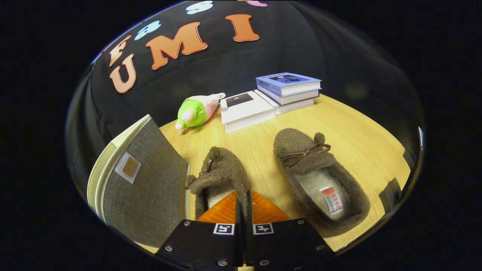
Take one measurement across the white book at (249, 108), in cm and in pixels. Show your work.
Real size ~ 16.1 cm
Edges: (221, 117), (268, 102)
Size in pixels = sqrt((268 - 221)**2 + (117 - 102)**2) = 49 px
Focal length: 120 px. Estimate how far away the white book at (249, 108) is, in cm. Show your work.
Depth = focal length * real size / size in pixels = 120 * 16.1 / 49 = 39.4 cm
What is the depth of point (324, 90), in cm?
66.0
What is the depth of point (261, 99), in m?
0.425
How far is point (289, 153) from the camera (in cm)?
15.1
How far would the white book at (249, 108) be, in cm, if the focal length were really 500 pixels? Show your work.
Depth = focal length * real size / size in pixels = 500 * 16.1 / 49 = 164.3 cm
